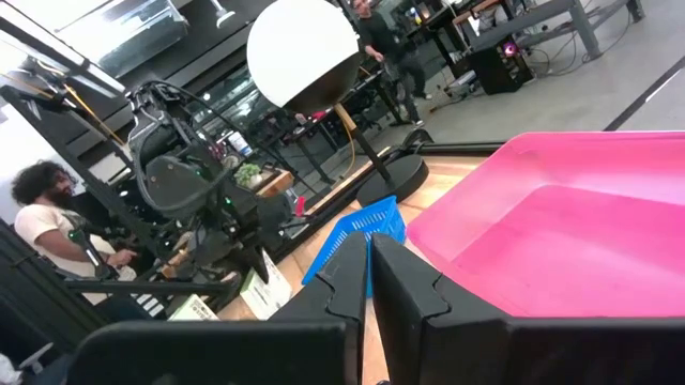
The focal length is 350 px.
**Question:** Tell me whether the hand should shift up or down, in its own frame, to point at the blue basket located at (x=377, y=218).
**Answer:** down

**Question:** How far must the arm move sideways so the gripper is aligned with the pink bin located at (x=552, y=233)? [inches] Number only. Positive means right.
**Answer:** +7.8

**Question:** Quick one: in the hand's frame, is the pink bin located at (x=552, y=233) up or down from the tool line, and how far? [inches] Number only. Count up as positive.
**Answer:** -4.1

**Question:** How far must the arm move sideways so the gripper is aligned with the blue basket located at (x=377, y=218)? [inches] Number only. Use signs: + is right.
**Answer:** +1.7

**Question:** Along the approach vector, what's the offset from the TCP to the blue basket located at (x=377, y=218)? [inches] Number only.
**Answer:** 15.3

